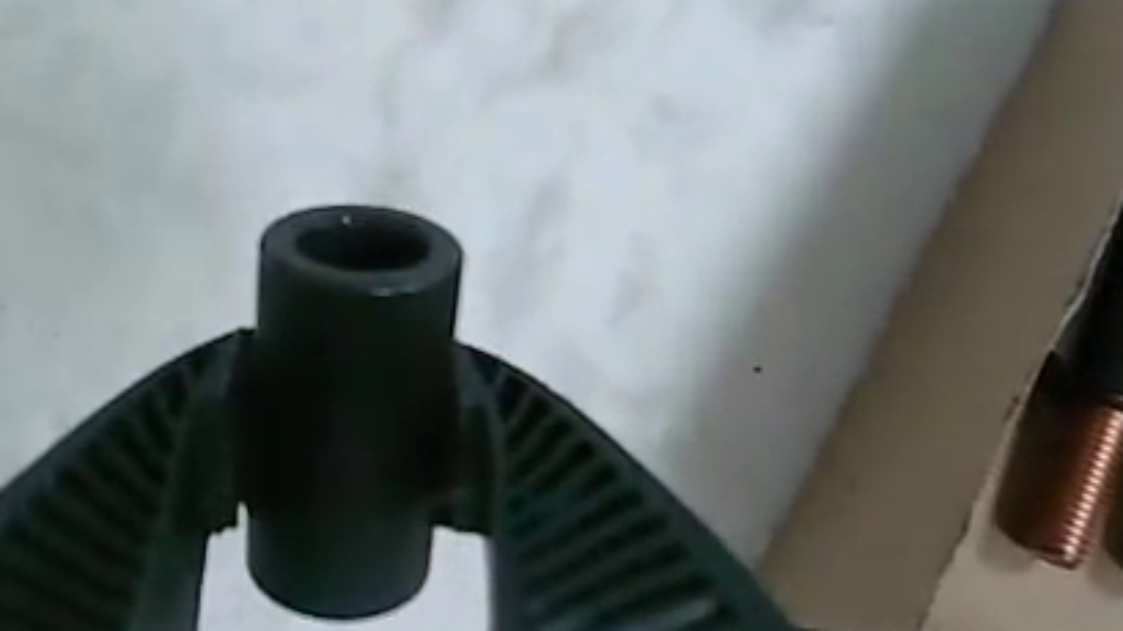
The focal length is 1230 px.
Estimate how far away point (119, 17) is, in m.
0.212
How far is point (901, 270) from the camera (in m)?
0.221
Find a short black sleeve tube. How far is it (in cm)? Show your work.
Location: (355, 437)
Edges: (338, 619), (357, 208)
Size in pixels = √((357 − 338)² + (619 − 208)²) = 411 px
Physical size ≈ 4.2 cm
Distance from the camera = focal length × physical size / size in pixels = 1230 × 4.2 / 411 = 12.6 cm
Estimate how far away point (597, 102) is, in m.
0.220
